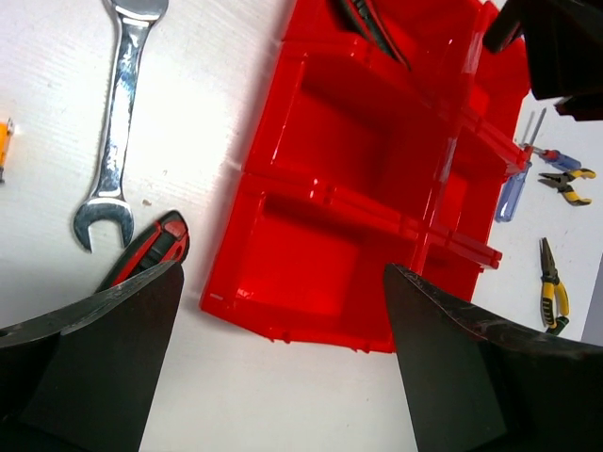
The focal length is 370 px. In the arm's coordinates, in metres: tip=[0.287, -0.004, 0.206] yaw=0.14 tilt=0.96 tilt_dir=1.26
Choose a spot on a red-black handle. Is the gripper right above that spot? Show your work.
Red-black handle: pixel (162, 242)
Where the gripper would land: (174, 240)
Gap right in the image ≈ -0.009 m
Gap up in the image ≈ -0.002 m
Image right, in the arm's axes = (cos(yaw), sin(yaw)) = (cos(0.14), sin(0.14)) = (0.990, 0.140)
Image up, in the arm's axes = (-sin(yaw), cos(yaw)) = (-0.140, 0.990)
Move = gap right * image right + gap up * image up = -0.009 * (0.990, 0.140) + (-0.002) * (-0.140, 0.990) = (-0.009, -0.003) m
Target = tip + move = (0.287, -0.004) + (-0.009, -0.003) = (0.278, -0.007) m
Length of the move = sqrt((-0.009)^2 + (-0.003)^2) = 0.009 m
Lined up (within 0.02 m)? 0.009 < 0.02, so yes
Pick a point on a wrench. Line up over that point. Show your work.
Wrench: pixel (135, 16)
Where the gripper would land: (174, 240)
Gap right in the image ≈ -0.026 m
Gap up in the image ≈ 0.174 m
Image right, in the arm's axes = (cos(yaw), sin(yaw)) = (cos(0.14), sin(0.14)) = (0.990, 0.140)
Image up, in the arm's axes = (-sin(yaw), cos(yaw)) = (-0.140, 0.990)
Move = gap right * image right + gap up * image up = -0.026 * (0.990, 0.140) + 0.174 * (-0.140, 0.990) = (-0.050, 0.169) m
Target = tip + move = (0.287, -0.004) + (-0.050, 0.169) = (0.237, 0.165) m
Length of the move = sqrt((-0.050)^2 + 0.169^2) = 0.176 m
Lined up before the move (within 0.02 m)? 0.176 >= 0.02, so no
